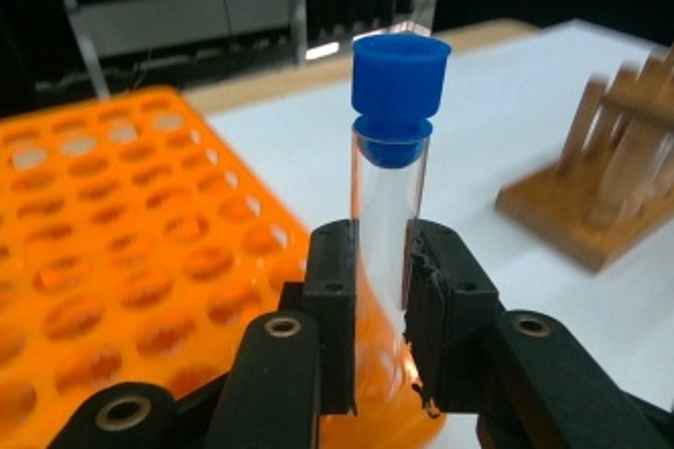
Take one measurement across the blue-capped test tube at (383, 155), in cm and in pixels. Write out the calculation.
Real size ≈ 5.0 cm
Endpoints: (357, 311), (404, 34)
Size in the image = √((404 − 357)² + (311 − 34)²) = 281 px
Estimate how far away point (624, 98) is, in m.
0.18
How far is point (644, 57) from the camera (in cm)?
45.2
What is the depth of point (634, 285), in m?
0.22
